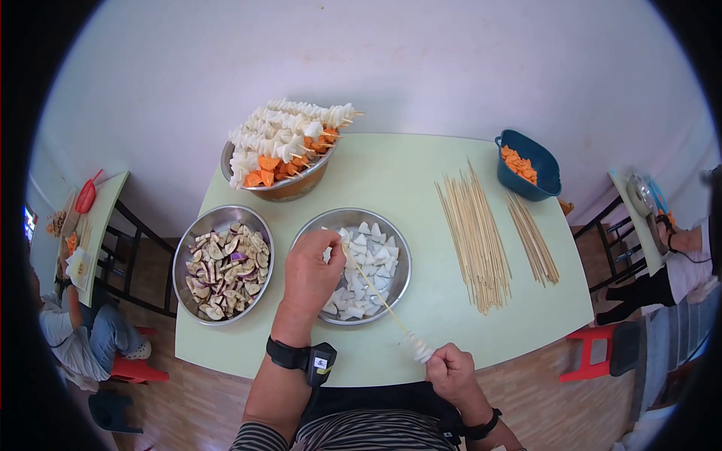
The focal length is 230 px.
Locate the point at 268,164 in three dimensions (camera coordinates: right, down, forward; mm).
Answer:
(-177, -96, 341)

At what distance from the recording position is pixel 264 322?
375 millimetres

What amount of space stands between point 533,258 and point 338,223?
0.445m

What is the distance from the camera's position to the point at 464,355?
0.274 meters

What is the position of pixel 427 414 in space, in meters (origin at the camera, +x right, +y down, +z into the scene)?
(0.109, 0.414, 0.364)

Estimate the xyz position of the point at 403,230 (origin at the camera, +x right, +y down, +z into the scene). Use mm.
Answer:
(54, 15, 463)

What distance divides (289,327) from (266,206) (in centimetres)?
29.7

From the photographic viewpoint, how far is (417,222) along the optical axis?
0.477 meters

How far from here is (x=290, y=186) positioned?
43.4 centimetres

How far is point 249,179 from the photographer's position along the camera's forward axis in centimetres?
33.9

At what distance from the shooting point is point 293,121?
36.0 cm

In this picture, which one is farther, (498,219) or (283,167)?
(498,219)

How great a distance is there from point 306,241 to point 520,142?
622mm

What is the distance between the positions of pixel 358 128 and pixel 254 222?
322 millimetres

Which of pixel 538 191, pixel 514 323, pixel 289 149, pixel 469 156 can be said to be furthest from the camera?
pixel 469 156

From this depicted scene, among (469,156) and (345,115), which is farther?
(469,156)

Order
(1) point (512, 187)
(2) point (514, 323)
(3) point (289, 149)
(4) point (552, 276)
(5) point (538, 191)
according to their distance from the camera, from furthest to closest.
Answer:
(1) point (512, 187), (5) point (538, 191), (4) point (552, 276), (2) point (514, 323), (3) point (289, 149)

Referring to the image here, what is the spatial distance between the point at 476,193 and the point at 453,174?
3.00 inches

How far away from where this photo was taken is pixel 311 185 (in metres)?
0.463

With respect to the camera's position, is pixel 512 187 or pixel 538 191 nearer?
pixel 538 191

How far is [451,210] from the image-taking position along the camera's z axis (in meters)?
0.494

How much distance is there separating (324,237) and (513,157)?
554 millimetres

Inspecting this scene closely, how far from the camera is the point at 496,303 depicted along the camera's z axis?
0.393 meters
